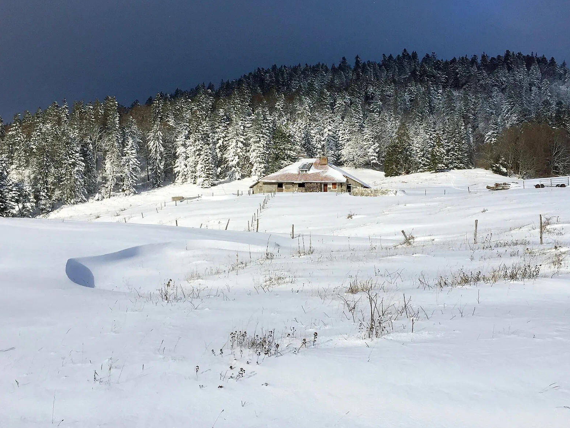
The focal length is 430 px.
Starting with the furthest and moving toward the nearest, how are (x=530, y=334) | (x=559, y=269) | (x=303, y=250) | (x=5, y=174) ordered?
1. (x=5, y=174)
2. (x=303, y=250)
3. (x=559, y=269)
4. (x=530, y=334)

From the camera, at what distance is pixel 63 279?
9.54m

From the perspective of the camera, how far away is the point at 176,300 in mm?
7948

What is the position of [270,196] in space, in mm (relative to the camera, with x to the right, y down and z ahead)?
(-1757, -2255, 53788)

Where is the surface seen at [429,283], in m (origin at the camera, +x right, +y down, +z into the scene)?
(2.87, 1.38, 8.57)

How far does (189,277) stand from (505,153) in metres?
74.3

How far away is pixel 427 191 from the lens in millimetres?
54370

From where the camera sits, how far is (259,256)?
573 inches

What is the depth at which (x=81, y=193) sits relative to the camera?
7384 cm

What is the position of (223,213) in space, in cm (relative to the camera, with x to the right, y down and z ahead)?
(-581, -10, 4101)

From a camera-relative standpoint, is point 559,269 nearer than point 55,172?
Yes

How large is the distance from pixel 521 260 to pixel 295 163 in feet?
188

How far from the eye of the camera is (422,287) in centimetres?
817

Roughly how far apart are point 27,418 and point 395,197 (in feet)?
149

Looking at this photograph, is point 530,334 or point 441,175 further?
point 441,175

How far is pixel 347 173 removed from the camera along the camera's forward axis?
214ft

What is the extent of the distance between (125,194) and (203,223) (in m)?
44.9

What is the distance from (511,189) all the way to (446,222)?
2482 centimetres

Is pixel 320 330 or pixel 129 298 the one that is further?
pixel 129 298

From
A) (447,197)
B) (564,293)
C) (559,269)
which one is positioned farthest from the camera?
(447,197)

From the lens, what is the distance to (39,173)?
247 feet

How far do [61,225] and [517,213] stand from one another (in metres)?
24.9

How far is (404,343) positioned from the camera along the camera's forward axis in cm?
489
